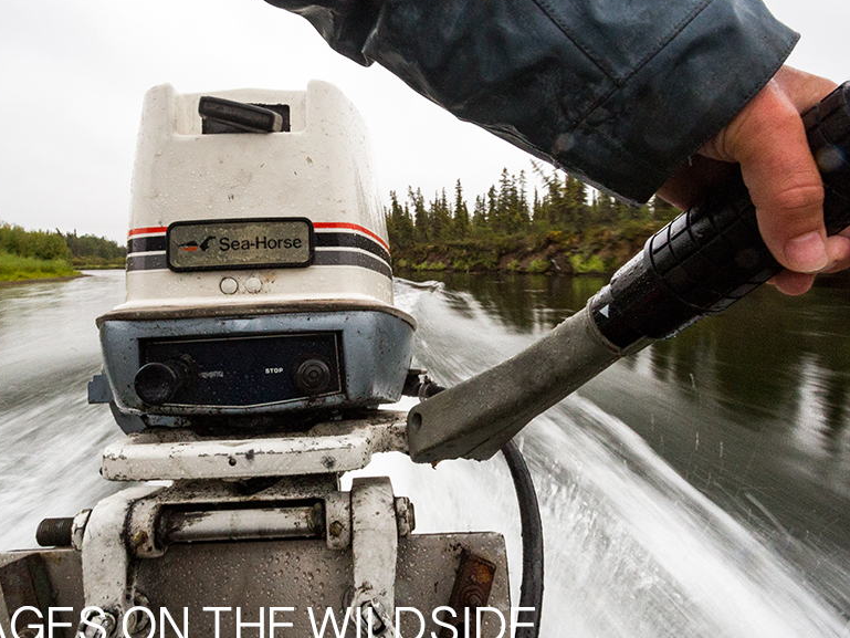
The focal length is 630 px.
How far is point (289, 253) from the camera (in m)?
0.635
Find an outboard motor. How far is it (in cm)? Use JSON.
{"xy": [254, 265], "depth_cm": 62.7}
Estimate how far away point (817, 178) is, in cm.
33.5
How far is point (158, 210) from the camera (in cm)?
63.8
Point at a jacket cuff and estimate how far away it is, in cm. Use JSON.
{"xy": [677, 97], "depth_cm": 34.8}
